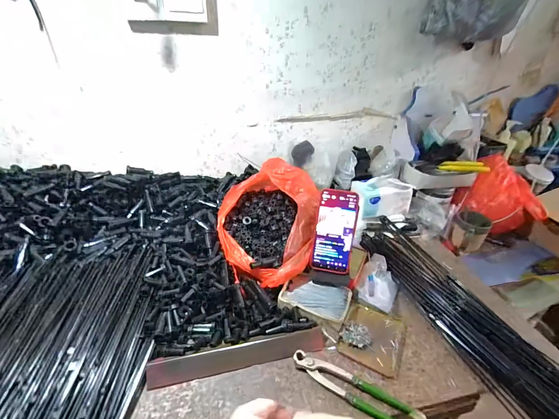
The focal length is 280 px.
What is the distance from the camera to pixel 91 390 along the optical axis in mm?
393

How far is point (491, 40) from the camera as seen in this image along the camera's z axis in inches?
32.65

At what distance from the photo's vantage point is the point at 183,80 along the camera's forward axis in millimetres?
697

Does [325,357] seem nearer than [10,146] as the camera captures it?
Yes

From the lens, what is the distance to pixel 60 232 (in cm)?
64.1

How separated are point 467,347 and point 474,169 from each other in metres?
0.529

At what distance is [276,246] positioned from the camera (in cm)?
57.7

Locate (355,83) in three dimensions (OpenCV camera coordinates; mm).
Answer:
(220, -365, 808)

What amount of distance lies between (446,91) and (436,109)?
56mm

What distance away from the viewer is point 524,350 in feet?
1.551

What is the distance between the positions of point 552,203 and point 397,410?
124.2 cm

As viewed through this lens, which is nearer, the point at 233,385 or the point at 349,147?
the point at 233,385

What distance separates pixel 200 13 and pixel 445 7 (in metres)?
0.591

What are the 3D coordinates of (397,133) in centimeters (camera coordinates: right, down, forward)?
(37.9, -24.5, 89.9)

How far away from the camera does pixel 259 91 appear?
2.477ft

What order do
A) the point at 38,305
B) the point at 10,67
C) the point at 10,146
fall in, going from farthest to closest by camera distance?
the point at 10,146, the point at 10,67, the point at 38,305

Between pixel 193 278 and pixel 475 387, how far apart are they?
51.3 cm

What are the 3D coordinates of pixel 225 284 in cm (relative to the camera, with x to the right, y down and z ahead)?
(-10.4, 14.5, 53.7)

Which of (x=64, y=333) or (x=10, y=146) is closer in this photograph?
(x=64, y=333)

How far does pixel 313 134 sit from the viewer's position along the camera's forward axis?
0.862m

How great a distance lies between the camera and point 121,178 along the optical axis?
748 mm

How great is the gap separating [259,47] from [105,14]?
0.334m

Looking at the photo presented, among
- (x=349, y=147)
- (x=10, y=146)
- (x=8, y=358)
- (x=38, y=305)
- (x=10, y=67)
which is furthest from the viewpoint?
(x=349, y=147)
